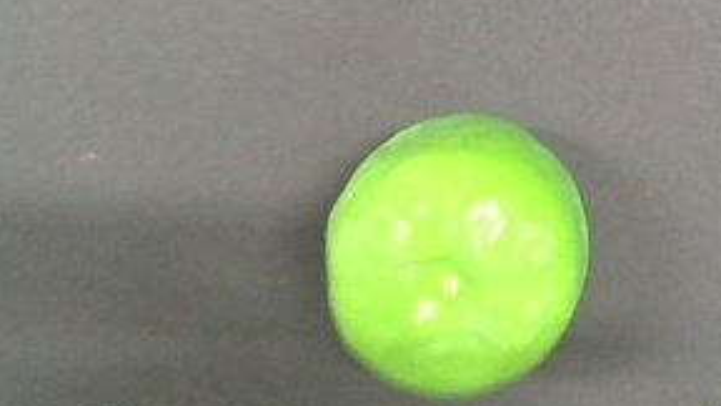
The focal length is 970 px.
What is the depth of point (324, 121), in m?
0.315
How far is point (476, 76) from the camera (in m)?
0.312
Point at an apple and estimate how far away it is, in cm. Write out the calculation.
Position in the image: (459, 254)
Opposite edges: (326, 255), (589, 255)
Span in pixels = 589 - 326 = 263 px
Physical span ≈ 7.1 cm
Depth = focal length * physical span / span in pixels = 970 * 7.1 / 263 = 26.2 cm
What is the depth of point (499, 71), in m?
0.312
